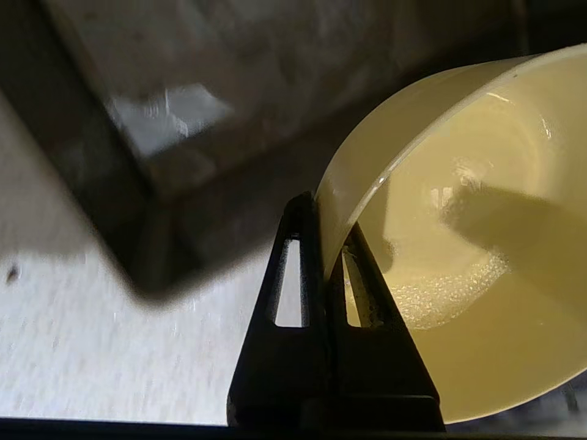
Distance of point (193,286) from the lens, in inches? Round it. Approximately 9 in.
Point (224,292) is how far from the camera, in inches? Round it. Looks like 9 in.
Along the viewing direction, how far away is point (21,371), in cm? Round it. About 20 cm from the camera.
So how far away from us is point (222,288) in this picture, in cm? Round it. That's 23 cm.
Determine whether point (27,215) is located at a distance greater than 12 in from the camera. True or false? false
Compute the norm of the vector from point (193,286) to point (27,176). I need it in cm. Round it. 10 cm
